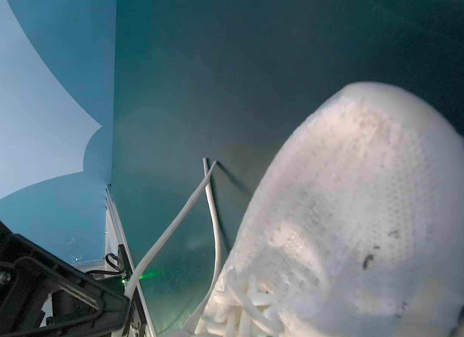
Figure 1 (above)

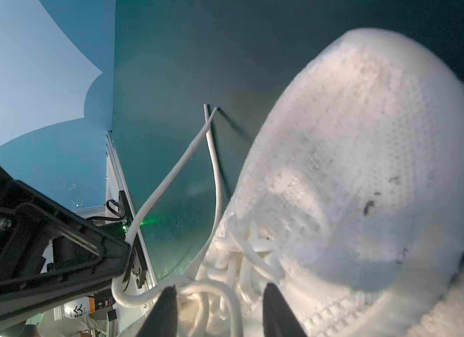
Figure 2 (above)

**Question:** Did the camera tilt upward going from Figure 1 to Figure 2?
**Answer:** No

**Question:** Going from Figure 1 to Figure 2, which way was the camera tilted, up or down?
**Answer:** Down

